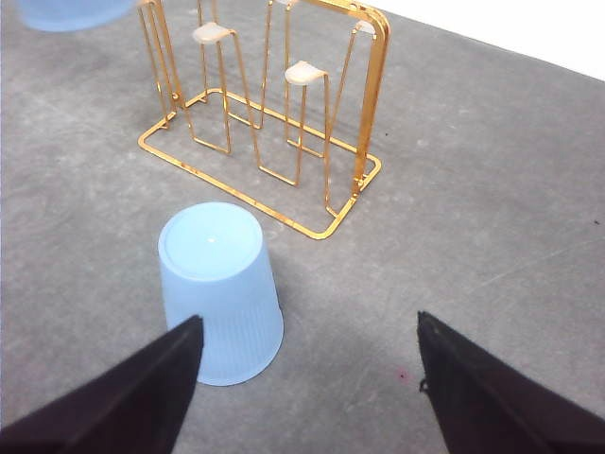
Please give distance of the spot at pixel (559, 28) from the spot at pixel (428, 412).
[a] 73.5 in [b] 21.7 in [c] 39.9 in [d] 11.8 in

b

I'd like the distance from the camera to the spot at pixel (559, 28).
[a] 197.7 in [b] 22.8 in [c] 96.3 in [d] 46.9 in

b

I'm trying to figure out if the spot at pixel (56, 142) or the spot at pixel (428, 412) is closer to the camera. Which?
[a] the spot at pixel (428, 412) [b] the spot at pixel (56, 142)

a

